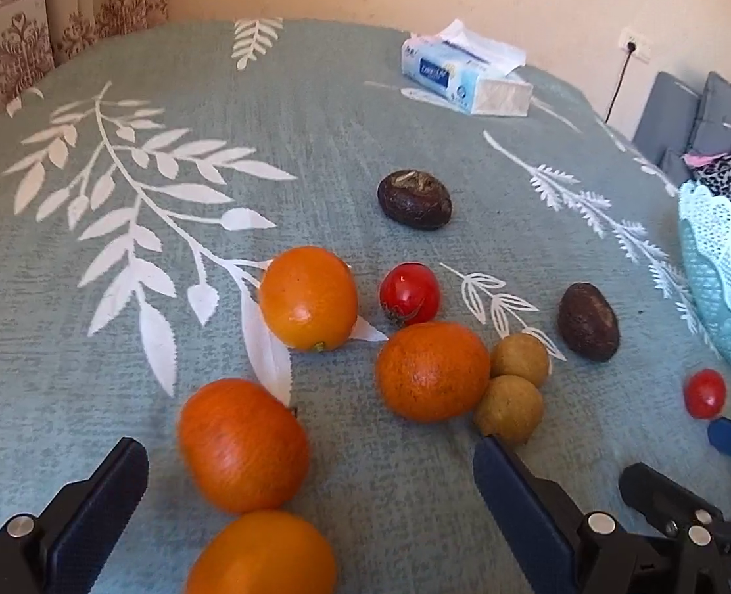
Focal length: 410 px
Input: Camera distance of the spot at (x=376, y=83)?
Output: The camera is 0.370 metres from the spot at (x=376, y=83).
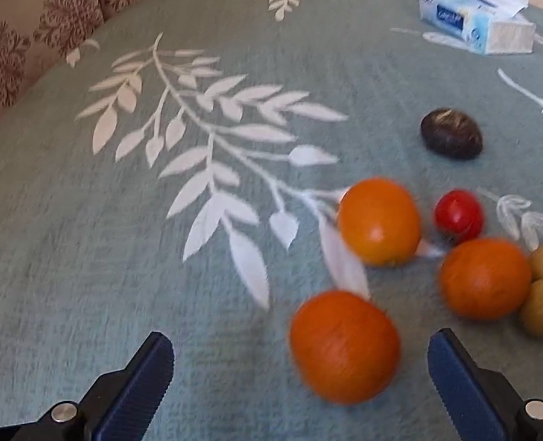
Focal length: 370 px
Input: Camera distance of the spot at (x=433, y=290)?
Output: The camera is 0.152 metres from the spot at (x=433, y=290).
